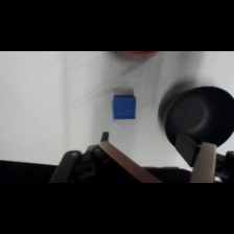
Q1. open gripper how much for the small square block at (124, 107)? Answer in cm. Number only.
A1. 5.6

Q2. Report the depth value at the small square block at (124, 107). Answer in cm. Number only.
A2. 32.1

